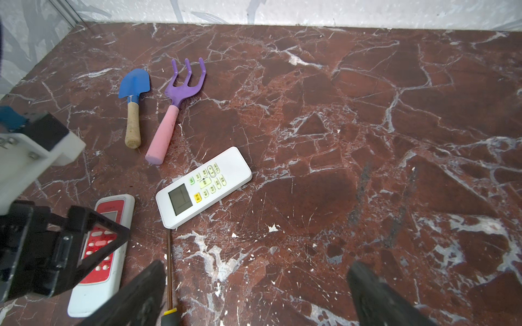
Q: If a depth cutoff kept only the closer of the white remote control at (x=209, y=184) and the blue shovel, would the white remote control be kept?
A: Yes
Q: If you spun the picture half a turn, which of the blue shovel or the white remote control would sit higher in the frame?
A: The white remote control
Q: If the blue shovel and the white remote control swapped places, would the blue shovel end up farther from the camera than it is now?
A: No
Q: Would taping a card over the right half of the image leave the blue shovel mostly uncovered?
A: Yes
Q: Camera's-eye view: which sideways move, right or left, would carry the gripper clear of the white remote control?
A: Right
